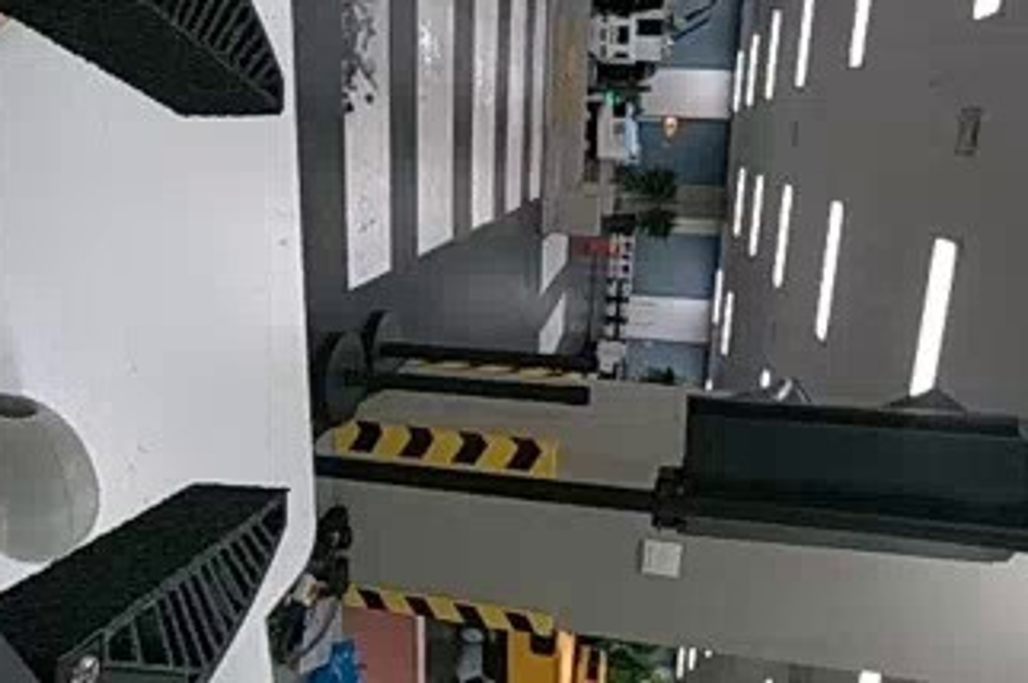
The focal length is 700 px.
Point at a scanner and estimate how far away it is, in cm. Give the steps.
Position in the image: (30, 477)
Edges: (24, 563), (32, 400)
Span in pixels = sqrt((32 - 24)^2 + (563 - 400)^2) = 163 px
Actual span: about 7.0 cm
Depth = focal length * actual span / span in pixels = 700 * 7.0 / 163 = 30.1 cm
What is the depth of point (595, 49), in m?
8.825
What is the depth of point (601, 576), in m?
2.370
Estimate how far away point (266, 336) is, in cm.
57.0
